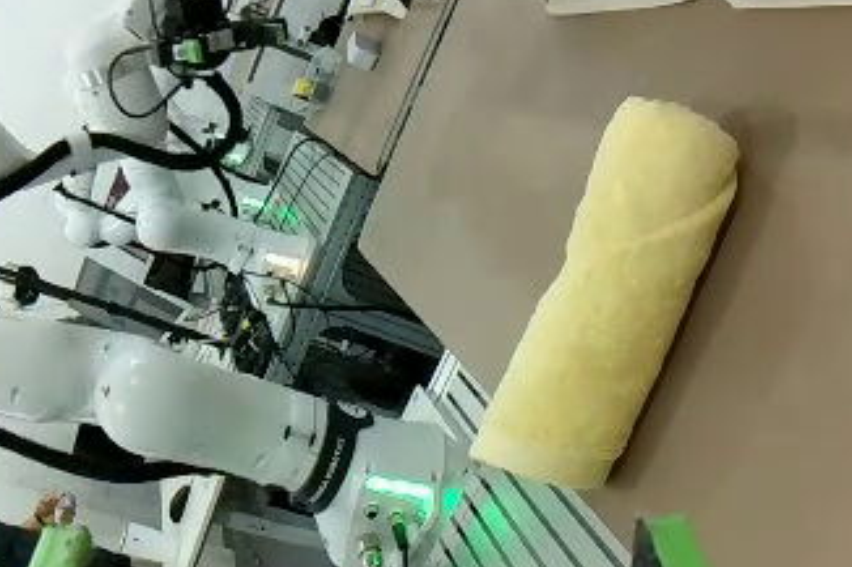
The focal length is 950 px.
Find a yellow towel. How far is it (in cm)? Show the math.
Location: (620, 293)
Opposite edges: (536, 480), (691, 114)
Span in pixels = √((691 - 536)² + (480 - 114)²) = 397 px
Real span ≈ 21.2 cm
Distance from the camera = focal length × real span / span in pixels = 950 × 21.2 / 397 = 50.7 cm
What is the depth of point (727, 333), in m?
0.472
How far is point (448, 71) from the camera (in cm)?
108.4
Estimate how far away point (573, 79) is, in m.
0.758
